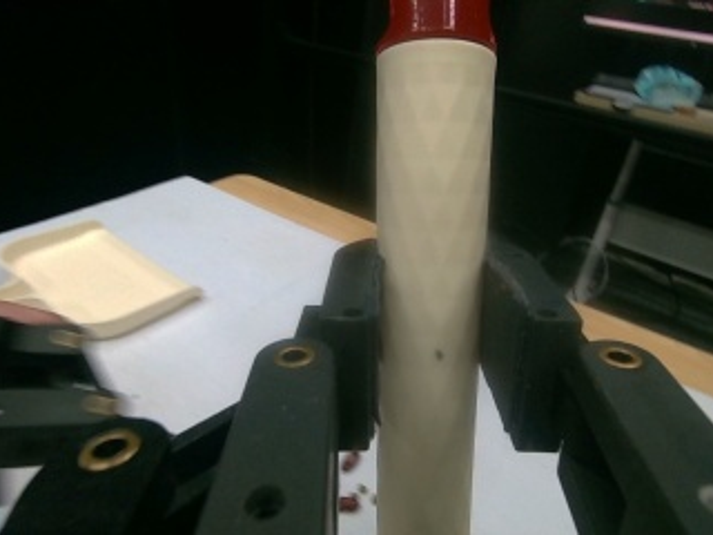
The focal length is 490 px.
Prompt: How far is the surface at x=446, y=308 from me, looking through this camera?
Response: 91 mm.

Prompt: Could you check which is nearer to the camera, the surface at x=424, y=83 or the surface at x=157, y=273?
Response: The surface at x=424, y=83.

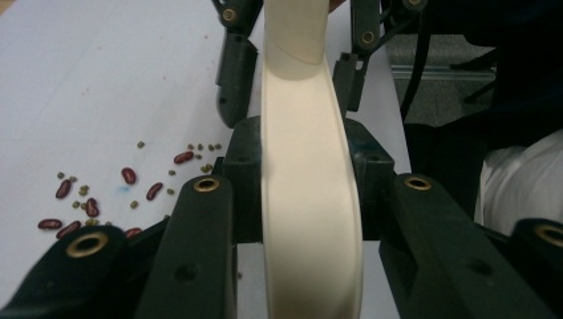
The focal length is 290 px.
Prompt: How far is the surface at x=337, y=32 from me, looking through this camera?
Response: 328 mm.

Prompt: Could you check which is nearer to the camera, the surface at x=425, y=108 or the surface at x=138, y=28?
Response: The surface at x=138, y=28.

